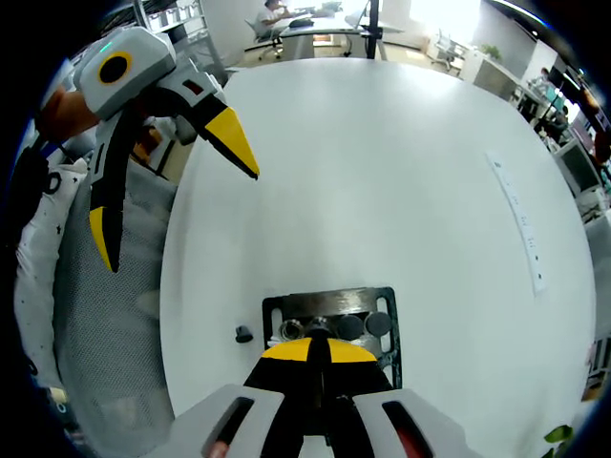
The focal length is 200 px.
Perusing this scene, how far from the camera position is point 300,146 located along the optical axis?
0.283 m

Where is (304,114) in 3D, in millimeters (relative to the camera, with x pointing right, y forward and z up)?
(-20, 314, 232)

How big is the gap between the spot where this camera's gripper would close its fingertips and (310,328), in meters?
0.020

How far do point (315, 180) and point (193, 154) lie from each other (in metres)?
0.244

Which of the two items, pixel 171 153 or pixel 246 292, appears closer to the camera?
pixel 246 292

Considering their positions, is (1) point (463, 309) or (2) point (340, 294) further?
(1) point (463, 309)

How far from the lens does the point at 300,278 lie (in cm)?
21.5

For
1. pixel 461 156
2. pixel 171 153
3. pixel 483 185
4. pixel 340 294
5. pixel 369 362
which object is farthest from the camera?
pixel 171 153

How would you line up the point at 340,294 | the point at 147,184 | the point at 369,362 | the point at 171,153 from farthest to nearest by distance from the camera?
the point at 171,153 > the point at 147,184 > the point at 340,294 > the point at 369,362

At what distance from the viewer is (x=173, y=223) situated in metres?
0.250

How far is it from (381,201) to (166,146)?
179.6 cm

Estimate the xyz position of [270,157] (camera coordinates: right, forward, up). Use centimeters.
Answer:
(-6.6, 27.8, 12.7)

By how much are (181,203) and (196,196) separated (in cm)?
2.8

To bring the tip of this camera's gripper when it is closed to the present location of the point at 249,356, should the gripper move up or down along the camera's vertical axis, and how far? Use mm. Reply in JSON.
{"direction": "down", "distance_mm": 61}

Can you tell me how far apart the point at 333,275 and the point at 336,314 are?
0.062 m

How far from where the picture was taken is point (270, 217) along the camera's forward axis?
24.3cm

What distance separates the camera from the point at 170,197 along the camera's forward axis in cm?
27.1

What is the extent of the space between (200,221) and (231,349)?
171mm

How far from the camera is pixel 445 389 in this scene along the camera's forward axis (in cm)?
15.6

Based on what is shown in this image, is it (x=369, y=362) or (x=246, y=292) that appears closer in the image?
(x=369, y=362)

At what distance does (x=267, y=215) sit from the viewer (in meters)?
0.244

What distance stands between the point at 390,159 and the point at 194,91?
0.866 ft

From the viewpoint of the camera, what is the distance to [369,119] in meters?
0.303

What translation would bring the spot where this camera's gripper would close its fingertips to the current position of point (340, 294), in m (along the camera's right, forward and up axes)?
(0.017, 0.039, 0.019)

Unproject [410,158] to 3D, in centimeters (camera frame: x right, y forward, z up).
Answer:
(14.6, 26.8, 13.0)

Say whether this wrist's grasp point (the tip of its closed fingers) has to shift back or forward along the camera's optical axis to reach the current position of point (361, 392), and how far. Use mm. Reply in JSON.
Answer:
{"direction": "back", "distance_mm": 69}

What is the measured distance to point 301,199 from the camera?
24.9 centimetres
